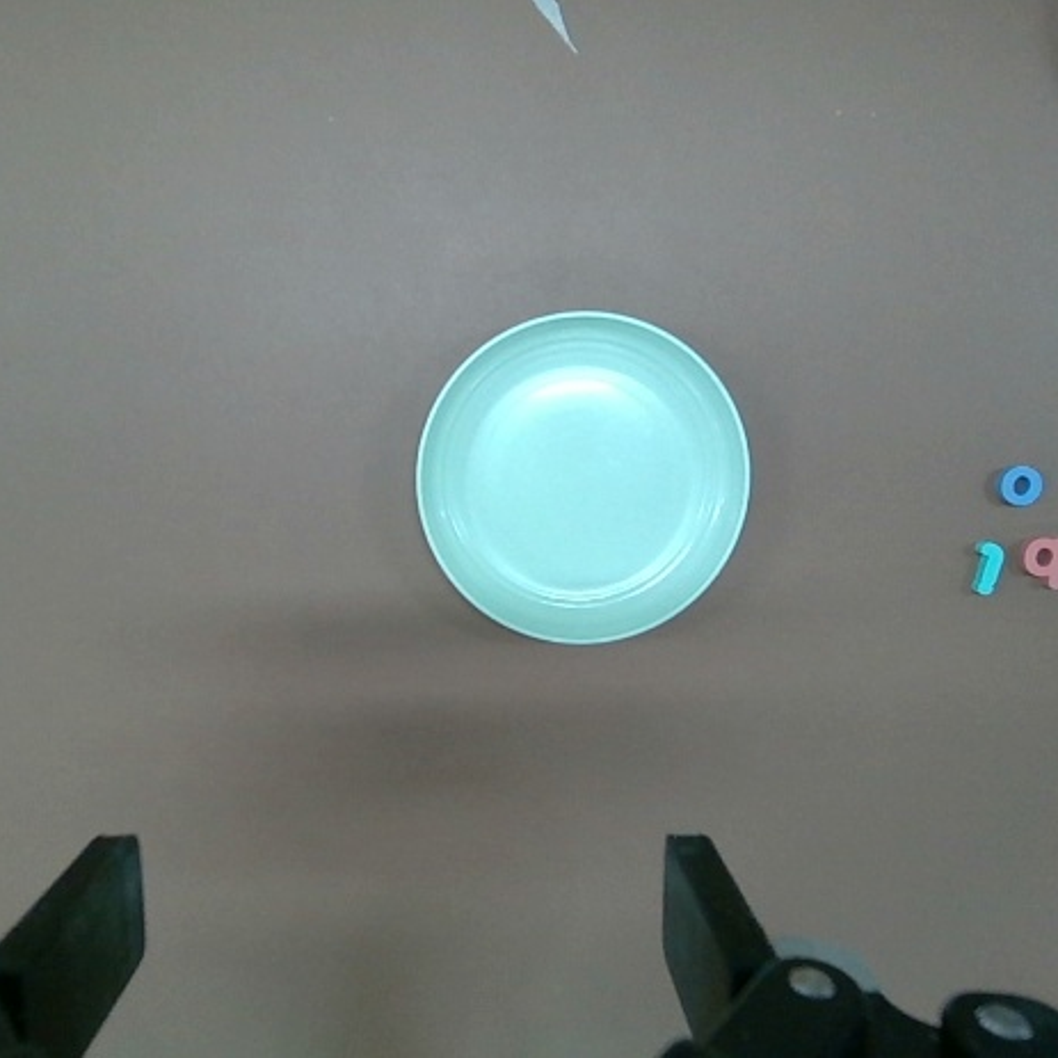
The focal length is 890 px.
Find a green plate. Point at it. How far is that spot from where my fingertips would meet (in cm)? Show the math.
Where the fingertips would meet: at (406, 854), depth ≈ 16.4 cm
Green plate: at (583, 451), depth ≈ 53.8 cm
Forward = object depth - fingertip depth = 53.8 - 16.4 = 37.4 cm
Right of the fingertips ≈ 8.4 cm
Down from the fingertips ≈ -10.4 cm
Distance = √(forward² + right² + down²) = √(37.4² + 8.4² + (-10.4)²) = 39.7 cm
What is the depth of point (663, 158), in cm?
52.2
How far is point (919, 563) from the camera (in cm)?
55.1
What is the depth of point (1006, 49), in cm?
51.1
